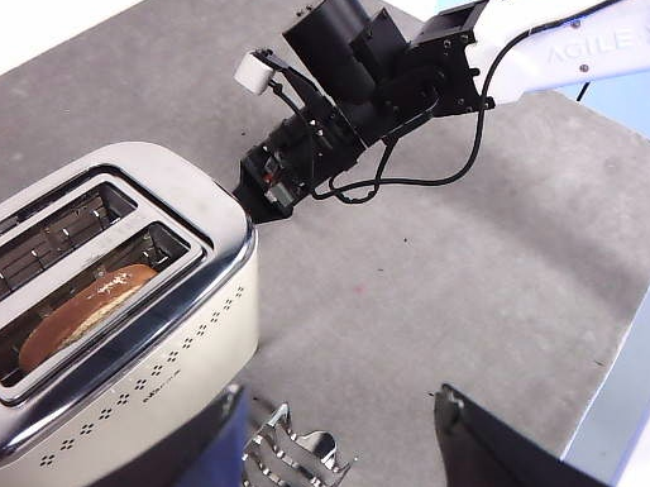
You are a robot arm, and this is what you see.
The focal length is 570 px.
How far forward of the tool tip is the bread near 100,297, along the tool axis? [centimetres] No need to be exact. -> 23 centimetres.
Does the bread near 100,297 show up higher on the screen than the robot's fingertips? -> Yes.
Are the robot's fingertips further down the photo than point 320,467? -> No.
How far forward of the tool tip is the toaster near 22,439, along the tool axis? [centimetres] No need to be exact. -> 16 centimetres.
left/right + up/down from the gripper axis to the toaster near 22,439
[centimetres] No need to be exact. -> 18 centimetres to the left, 12 centimetres down.
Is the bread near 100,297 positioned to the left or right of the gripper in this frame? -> Left.
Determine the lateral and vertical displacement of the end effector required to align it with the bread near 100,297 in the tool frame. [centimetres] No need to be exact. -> 16 centimetres to the left, 6 centimetres down.
